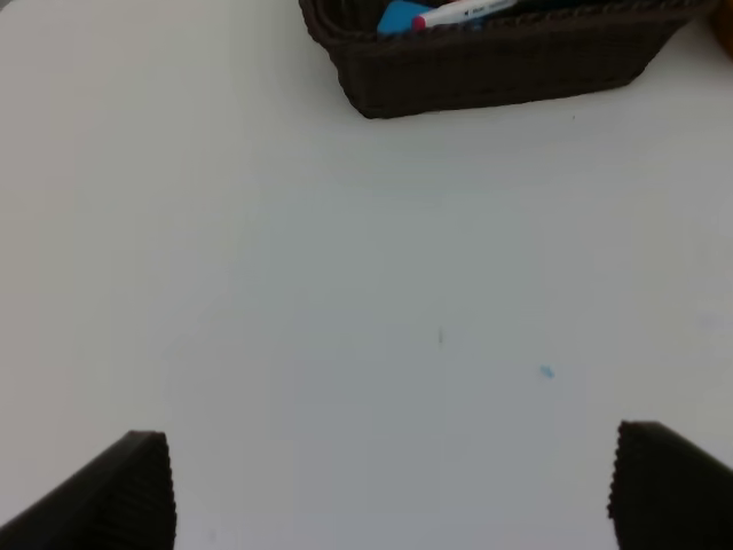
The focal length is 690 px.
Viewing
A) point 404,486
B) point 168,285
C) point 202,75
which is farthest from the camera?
point 202,75

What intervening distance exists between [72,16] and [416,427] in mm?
468

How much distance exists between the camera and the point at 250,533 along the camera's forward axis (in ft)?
1.378

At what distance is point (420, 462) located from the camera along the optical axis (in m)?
0.440

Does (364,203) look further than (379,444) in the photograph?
Yes

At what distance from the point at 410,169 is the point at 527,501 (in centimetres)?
25.8

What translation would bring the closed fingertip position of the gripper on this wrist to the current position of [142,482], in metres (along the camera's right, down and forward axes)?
(-0.039, 0.001, -0.016)

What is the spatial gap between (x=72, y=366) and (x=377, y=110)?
0.953ft

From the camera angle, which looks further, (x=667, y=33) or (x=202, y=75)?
(x=202, y=75)

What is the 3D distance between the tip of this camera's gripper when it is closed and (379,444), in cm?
33.0

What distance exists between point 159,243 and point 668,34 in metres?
0.399

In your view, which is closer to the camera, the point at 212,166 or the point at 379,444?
the point at 379,444

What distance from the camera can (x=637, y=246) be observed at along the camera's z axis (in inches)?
20.14

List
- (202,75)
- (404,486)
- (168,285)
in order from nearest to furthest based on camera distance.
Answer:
(404,486)
(168,285)
(202,75)

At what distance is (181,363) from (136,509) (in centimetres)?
37.6

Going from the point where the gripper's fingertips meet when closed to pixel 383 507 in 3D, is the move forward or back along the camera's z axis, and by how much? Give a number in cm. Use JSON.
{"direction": "forward", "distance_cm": 30.4}

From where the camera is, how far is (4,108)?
0.569 metres

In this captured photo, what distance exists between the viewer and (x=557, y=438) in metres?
0.447

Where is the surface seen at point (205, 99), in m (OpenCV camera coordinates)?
(-0.137, -0.147, 0.573)

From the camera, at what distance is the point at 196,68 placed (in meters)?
0.589

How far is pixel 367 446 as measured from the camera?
0.444m

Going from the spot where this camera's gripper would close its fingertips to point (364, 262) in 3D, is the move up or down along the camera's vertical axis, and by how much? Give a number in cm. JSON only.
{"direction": "up", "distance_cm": 4.1}

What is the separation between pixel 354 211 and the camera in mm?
525

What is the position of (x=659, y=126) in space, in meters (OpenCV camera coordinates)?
(0.229, -0.121, 0.561)

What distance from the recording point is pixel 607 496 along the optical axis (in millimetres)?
432

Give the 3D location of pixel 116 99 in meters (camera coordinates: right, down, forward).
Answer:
(-0.210, -0.146, 0.573)

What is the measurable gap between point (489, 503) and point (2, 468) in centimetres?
30.3
